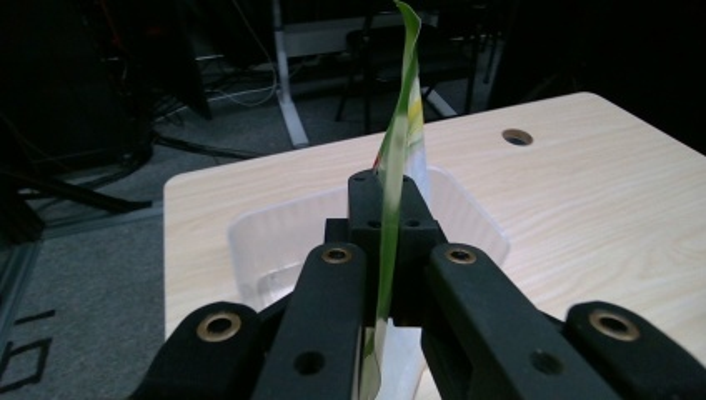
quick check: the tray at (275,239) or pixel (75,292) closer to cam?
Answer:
The tray at (275,239).
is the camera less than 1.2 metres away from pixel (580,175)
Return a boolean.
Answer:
True
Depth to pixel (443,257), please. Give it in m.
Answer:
~0.075 metres.
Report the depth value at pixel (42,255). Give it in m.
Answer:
~1.144 metres.
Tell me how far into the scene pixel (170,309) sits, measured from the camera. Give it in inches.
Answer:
~14.4 inches.
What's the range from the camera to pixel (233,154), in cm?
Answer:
~149.7 centimetres.
